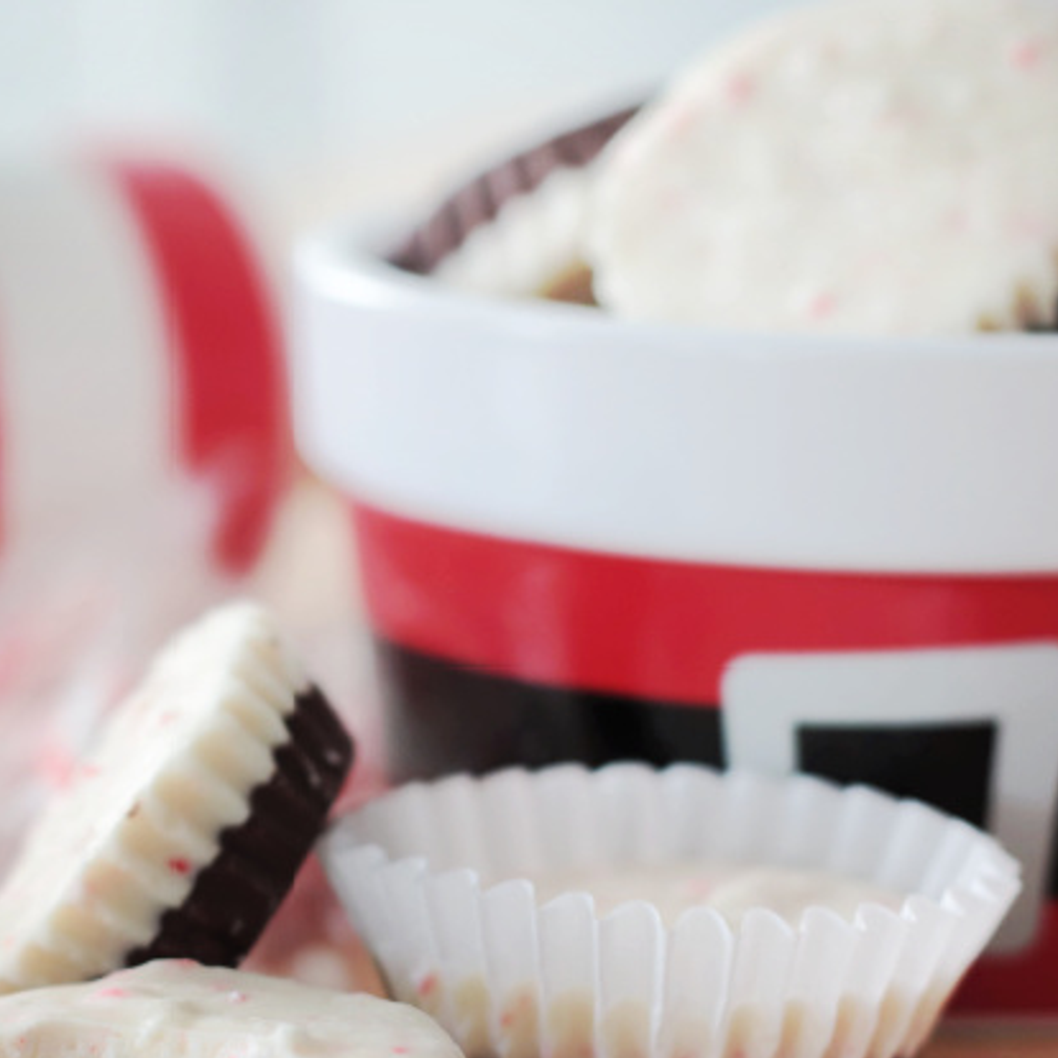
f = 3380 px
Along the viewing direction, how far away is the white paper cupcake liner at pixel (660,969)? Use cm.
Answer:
23 centimeters
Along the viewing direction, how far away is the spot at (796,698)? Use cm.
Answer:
25 centimeters
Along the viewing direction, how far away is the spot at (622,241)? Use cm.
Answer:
26 centimeters
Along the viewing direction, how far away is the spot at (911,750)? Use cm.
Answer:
25 centimeters
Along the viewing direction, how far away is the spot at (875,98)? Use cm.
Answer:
25 centimeters
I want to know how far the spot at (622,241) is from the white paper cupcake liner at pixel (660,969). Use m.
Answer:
0.06 meters
